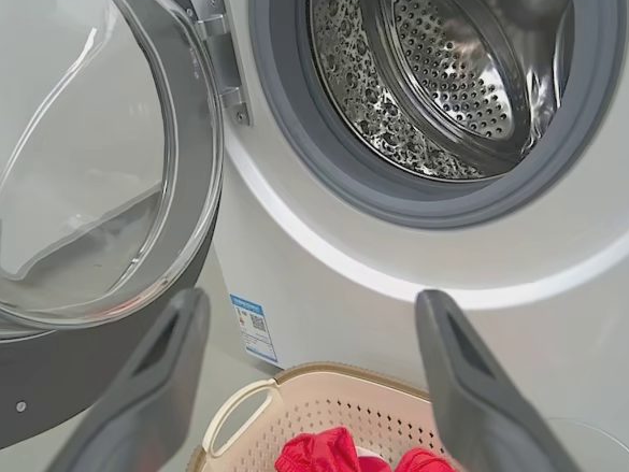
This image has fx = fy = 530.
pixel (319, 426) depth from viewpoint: 62.2 centimeters
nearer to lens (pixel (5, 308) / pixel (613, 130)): pixel (5, 308)
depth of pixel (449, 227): 52.1 centimeters
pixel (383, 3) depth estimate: 92.4 centimeters
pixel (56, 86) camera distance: 36.9 centimeters
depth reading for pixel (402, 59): 95.4 centimeters
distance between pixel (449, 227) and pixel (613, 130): 16.1 centimeters
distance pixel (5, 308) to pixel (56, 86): 15.8 centimeters
